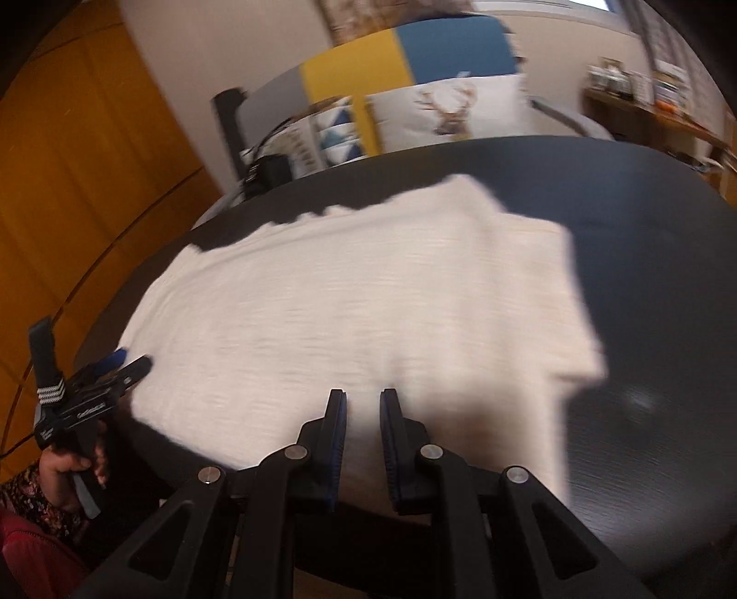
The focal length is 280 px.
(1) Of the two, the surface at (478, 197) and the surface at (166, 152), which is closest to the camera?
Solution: The surface at (478, 197).
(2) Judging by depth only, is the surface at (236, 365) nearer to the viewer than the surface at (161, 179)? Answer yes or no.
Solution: Yes.
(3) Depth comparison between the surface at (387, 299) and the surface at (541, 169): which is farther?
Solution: The surface at (541, 169).
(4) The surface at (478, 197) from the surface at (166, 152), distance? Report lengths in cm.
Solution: About 167 cm.
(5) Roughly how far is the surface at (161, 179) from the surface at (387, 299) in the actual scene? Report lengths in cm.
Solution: About 159 cm.
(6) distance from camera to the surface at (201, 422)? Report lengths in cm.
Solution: About 15 cm.
